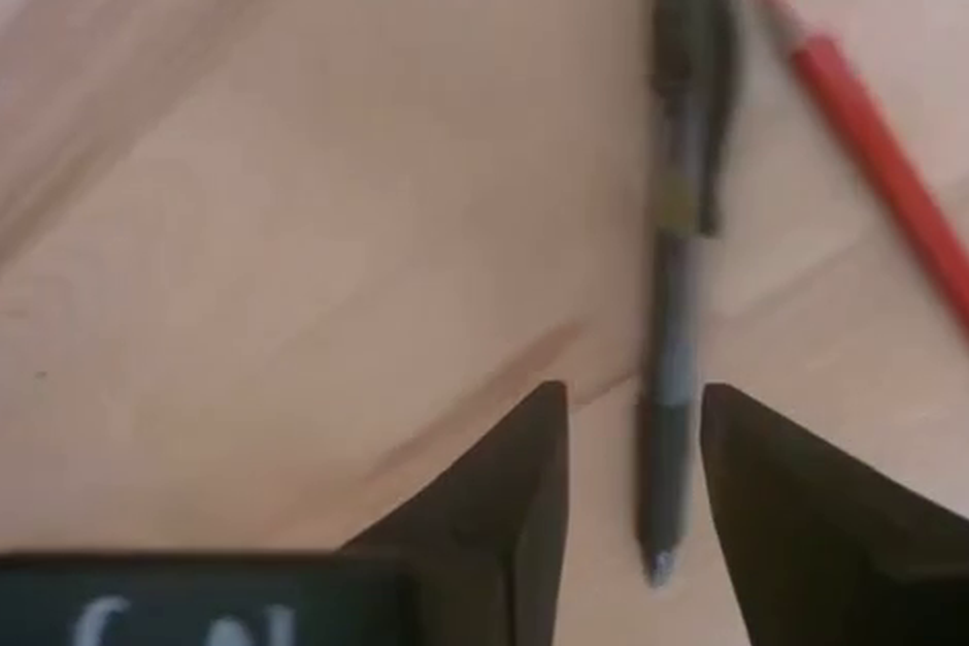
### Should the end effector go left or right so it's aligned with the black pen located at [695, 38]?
Right.

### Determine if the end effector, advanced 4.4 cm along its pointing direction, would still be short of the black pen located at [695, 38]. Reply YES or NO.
NO.

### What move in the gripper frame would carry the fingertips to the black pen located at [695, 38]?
1.1 cm right; 5.9 cm up; 2.0 cm forward.

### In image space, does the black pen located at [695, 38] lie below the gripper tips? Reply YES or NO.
NO.

